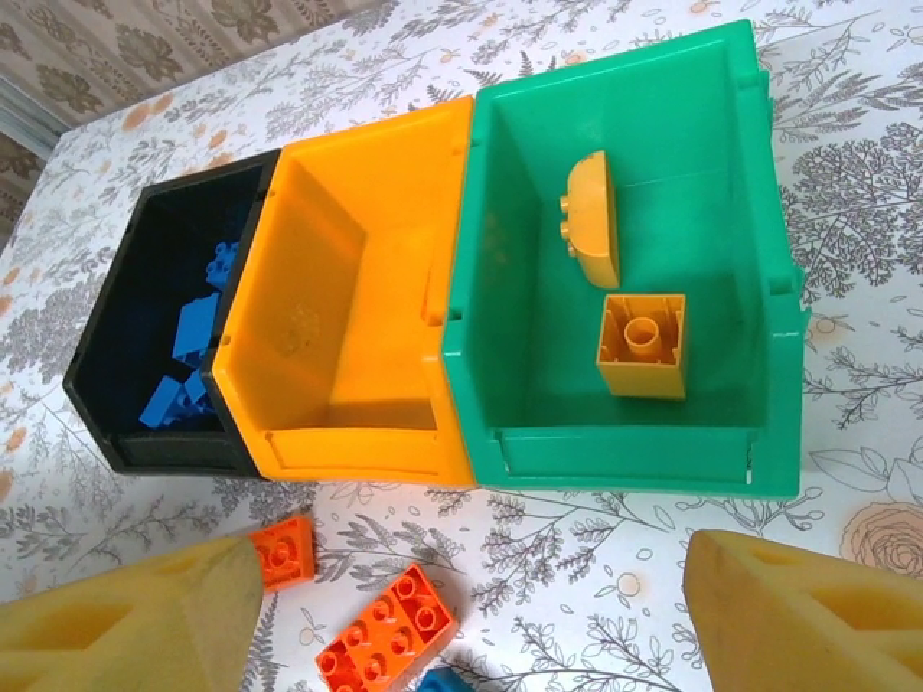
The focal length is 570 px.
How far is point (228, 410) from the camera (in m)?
0.275
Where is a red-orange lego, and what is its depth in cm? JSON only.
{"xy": [283, 544], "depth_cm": 29.1}
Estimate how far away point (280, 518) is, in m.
0.313
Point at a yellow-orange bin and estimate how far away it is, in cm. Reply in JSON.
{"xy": [328, 368], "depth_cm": 32.8}
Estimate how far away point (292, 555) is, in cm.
28.7
